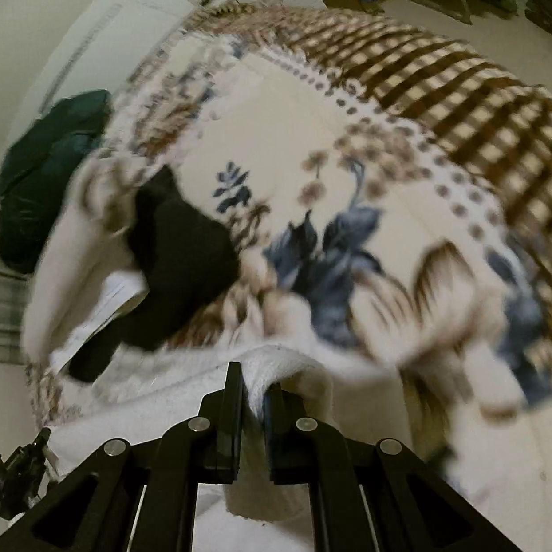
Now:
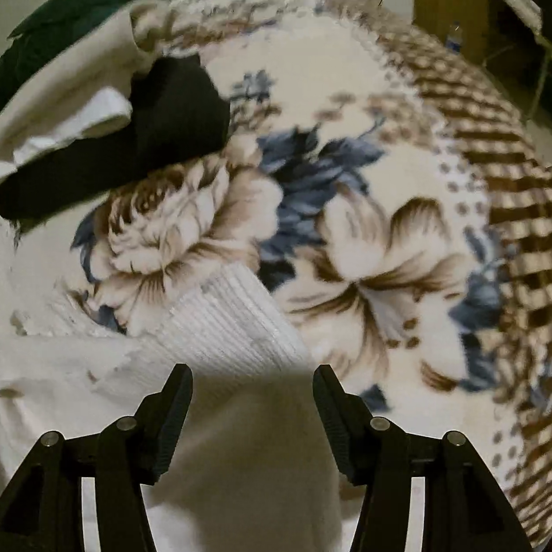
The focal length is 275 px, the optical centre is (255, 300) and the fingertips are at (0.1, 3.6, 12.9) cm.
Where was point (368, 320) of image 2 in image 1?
[423, 391]
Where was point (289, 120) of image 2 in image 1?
[282, 217]
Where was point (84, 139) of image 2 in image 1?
[118, 317]
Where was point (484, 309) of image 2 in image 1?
[528, 328]
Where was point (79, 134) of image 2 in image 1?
[112, 315]
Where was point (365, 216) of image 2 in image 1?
[389, 299]
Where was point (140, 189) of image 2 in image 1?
[191, 336]
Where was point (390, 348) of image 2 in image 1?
[449, 407]
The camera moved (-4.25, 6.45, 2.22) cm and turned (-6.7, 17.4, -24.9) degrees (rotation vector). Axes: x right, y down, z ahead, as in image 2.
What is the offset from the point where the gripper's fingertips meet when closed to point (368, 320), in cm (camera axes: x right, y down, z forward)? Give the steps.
In image 1: (423, 391)
Lens distortion: too large to triangulate
Depth ≈ 16.9 cm
Right of the camera ≈ 7.5 cm
Down from the camera ≈ 1.3 cm
From the fingertips = (right, down, depth) − fingertips = (7.5, 1.3, 16.9) − (0.1, 3.6, 12.9) = (7.4, -2.3, 4.0) cm
Between the fingers? no
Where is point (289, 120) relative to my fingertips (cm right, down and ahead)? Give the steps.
In image 1: (282, 217)
Lens distortion: too large to triangulate
Depth ≈ 21.3 cm
Right of the camera ≈ 3.2 cm
Down from the camera ≈ -16.6 cm
From the fingertips = (right, down, depth) − fingertips = (3.2, -16.6, 21.3) − (0.1, 3.6, 12.9) = (3.1, -20.2, 8.4) cm
Between the fingers? no
